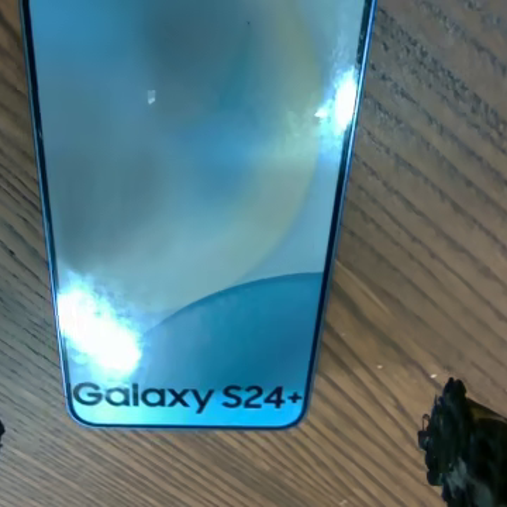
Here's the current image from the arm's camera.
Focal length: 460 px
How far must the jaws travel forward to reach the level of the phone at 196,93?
1.5 inches
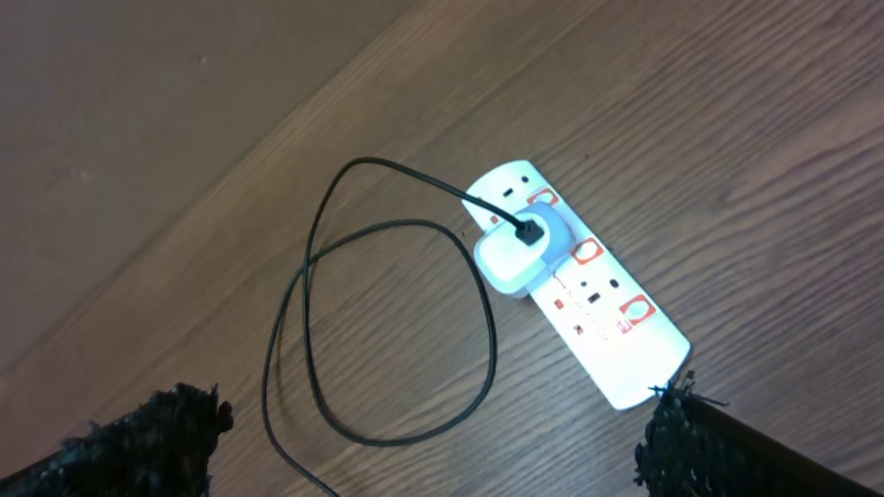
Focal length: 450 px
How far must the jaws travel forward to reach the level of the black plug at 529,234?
8.5 inches
